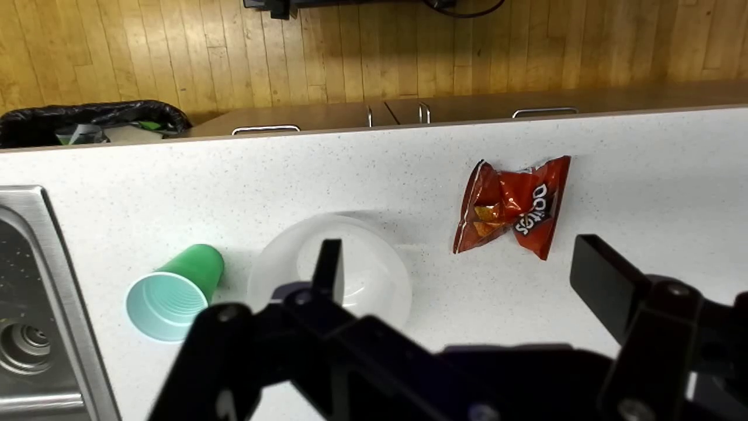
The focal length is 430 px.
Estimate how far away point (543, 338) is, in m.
0.66
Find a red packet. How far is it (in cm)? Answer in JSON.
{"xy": [512, 199], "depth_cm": 52.8}
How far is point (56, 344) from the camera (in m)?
0.64
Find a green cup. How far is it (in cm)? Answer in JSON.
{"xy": [170, 294], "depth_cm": 53.0}
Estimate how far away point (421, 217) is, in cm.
58.6
